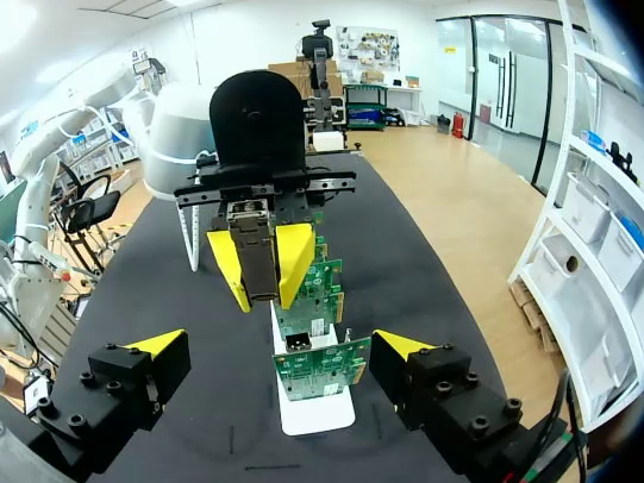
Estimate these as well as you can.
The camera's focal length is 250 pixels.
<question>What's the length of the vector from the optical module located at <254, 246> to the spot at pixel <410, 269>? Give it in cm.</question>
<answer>The vector from the optical module located at <254, 246> to the spot at pixel <410, 269> has a length of 35.4 centimetres.</answer>
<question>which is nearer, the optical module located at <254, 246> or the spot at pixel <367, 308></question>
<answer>In this photo, of the optical module located at <254, 246> and the spot at pixel <367, 308>, the one closer to the camera is the optical module located at <254, 246>.</answer>
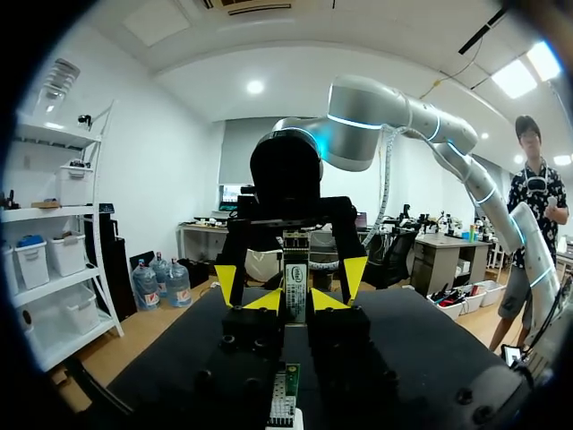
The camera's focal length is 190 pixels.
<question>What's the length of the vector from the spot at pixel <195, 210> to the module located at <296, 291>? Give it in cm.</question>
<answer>The vector from the spot at pixel <195, 210> to the module located at <296, 291> has a length of 321.5 centimetres.</answer>
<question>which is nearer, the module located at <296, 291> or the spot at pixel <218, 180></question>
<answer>In this photo, of the module located at <296, 291> and the spot at pixel <218, 180>, the one closer to the camera is the module located at <296, 291>.</answer>
